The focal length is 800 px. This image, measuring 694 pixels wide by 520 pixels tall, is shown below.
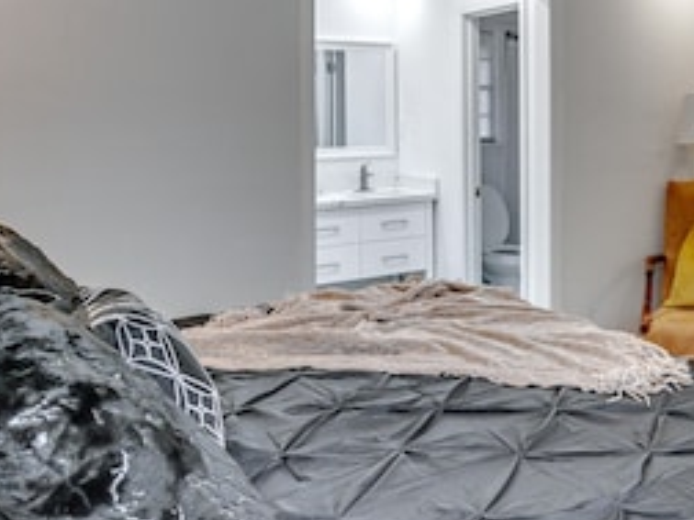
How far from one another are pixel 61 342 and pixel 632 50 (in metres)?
3.76

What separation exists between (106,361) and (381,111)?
16.6 feet

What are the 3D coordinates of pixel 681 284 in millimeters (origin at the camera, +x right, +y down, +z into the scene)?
(1739, 138, 3978)

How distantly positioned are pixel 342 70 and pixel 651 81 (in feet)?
8.12

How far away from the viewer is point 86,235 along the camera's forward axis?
327 cm

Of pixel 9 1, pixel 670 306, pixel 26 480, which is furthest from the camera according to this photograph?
pixel 670 306

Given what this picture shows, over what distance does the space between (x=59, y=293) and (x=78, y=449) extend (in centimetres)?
115

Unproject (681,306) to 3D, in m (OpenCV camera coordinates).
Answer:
(1.72, 0.25, 3.95)

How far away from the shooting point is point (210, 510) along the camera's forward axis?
110cm

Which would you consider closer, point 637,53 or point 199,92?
point 199,92

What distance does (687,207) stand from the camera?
4188 mm

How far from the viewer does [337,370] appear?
218 centimetres

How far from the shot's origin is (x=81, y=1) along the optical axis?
3.14 metres

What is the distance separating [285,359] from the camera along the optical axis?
7.51 feet

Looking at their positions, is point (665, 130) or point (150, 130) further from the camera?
point (665, 130)

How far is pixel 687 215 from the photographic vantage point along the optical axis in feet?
13.7

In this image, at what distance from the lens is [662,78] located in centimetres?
425

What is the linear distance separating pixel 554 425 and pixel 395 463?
371 millimetres

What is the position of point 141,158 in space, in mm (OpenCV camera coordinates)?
(-761, -410, 3310)

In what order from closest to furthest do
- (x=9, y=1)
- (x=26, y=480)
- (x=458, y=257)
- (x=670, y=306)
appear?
1. (x=26, y=480)
2. (x=9, y=1)
3. (x=670, y=306)
4. (x=458, y=257)

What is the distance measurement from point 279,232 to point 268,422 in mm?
1755

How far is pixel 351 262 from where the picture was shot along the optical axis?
5.62 m

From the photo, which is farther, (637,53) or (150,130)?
(637,53)
